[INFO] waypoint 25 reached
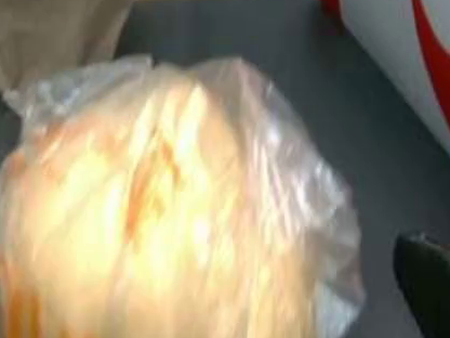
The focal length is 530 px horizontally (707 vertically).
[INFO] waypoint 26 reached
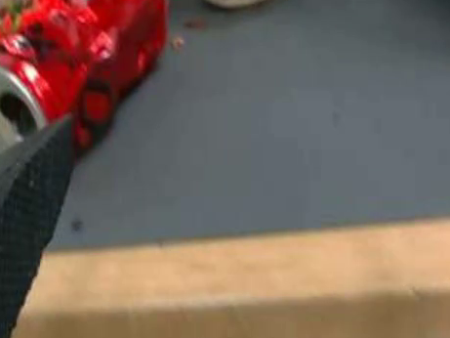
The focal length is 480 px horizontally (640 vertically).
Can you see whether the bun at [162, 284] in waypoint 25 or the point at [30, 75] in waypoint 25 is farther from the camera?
the point at [30, 75] in waypoint 25
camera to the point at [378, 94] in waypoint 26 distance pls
about 25.3 cm
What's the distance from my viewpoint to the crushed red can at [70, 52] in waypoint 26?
about 23.6 cm
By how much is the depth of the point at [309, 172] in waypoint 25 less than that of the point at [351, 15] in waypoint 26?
24.1 cm
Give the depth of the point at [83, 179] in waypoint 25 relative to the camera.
about 10.1 cm
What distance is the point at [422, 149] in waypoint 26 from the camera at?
about 21.1 cm
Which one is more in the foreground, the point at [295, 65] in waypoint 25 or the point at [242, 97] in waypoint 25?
the point at [242, 97] in waypoint 25
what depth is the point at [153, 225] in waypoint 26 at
about 20.5 cm
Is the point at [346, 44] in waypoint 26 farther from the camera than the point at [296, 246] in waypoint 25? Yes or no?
yes
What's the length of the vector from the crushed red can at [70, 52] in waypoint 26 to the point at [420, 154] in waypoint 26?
about 17.1 cm
